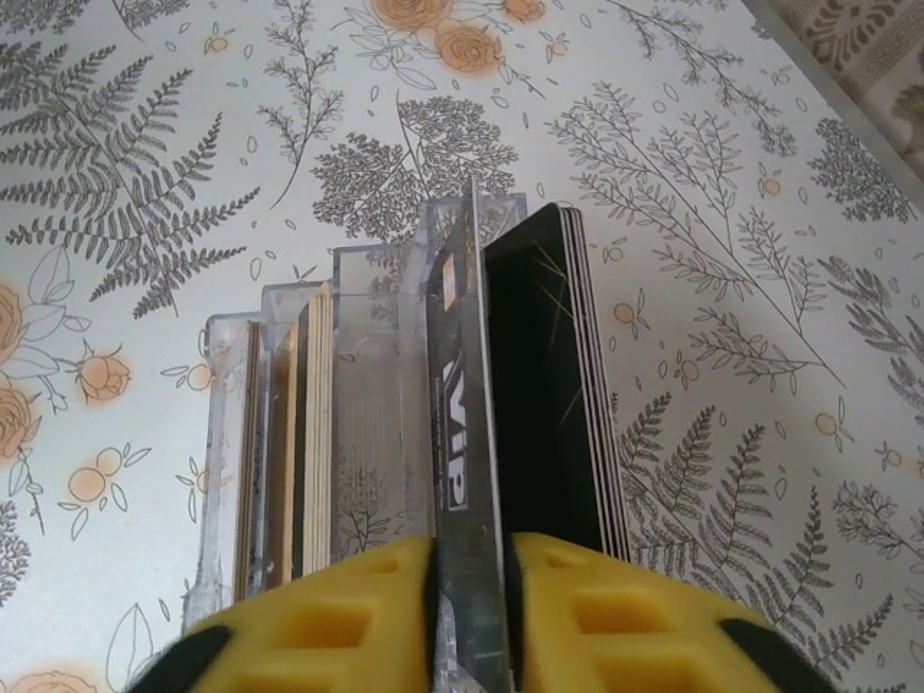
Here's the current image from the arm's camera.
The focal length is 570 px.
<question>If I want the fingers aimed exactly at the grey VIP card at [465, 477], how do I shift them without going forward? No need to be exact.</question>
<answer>Left by 1 millimeter / up by 12 millimeters.</answer>
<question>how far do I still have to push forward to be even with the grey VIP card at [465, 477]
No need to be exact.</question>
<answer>Approx. 7 millimeters.</answer>
